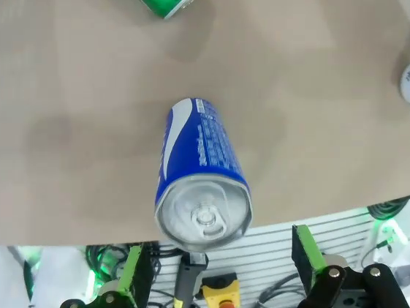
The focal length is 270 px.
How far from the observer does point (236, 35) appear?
21.8 cm

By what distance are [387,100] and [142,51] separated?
0.292 m

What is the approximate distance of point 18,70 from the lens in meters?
0.190

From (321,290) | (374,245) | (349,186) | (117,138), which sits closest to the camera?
(321,290)

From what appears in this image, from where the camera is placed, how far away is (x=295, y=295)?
1.859ft

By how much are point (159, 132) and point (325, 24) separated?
0.645 feet

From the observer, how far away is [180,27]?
0.678 ft

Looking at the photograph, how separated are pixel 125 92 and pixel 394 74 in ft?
1.023

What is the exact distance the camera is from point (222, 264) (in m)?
0.471

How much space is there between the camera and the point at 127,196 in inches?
10.43

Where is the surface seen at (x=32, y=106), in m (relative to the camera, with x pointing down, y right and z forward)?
(-0.045, -0.159, 0.207)

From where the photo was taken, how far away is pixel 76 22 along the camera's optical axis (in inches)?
7.35

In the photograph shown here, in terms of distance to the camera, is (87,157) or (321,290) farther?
(87,157)

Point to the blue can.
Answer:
(200, 173)

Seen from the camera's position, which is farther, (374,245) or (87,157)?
(374,245)

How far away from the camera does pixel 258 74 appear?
23.6 centimetres

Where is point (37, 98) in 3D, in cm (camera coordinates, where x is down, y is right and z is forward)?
(-5.2, -15.2, 20.5)

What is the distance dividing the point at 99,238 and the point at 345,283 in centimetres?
26.6
